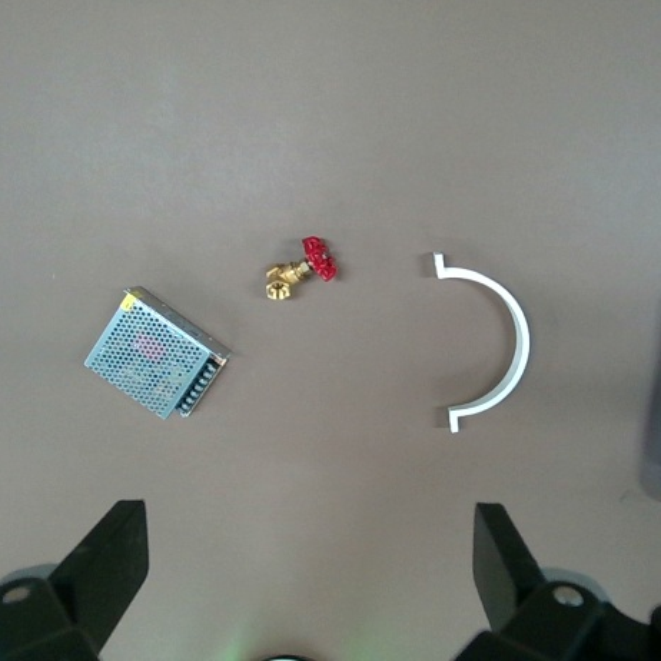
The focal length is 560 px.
the red-handled brass valve left/right of gripper: left
Fingers up or down in cam image for the red-handled brass valve: up
tool tip to the red-handled brass valve along axis (inches): 17.0
